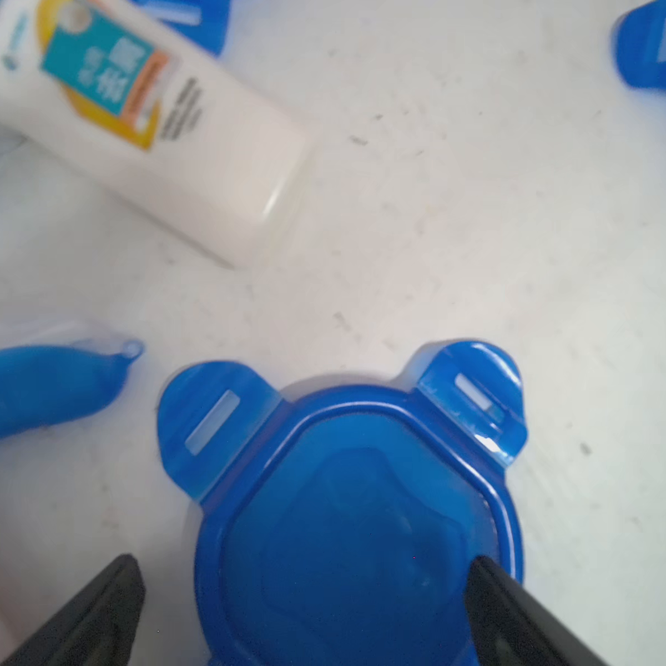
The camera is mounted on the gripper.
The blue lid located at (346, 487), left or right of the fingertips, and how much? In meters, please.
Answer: right: 0.017
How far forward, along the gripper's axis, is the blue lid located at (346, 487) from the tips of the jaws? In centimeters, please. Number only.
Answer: 1.0
